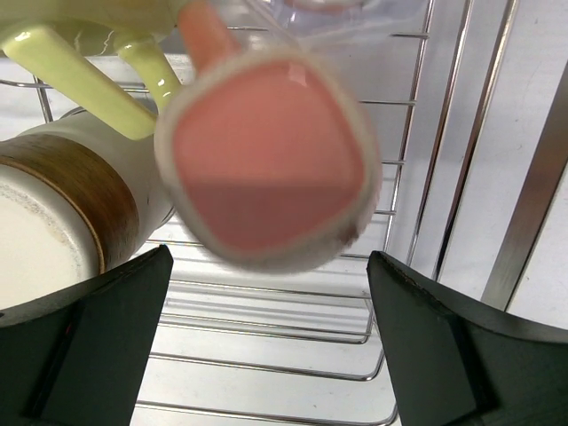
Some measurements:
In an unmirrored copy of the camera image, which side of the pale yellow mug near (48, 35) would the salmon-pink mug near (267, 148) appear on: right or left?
Right
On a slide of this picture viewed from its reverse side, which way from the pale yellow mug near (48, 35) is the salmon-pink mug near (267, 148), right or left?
Left
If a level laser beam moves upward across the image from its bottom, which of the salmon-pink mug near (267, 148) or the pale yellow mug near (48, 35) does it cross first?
The salmon-pink mug
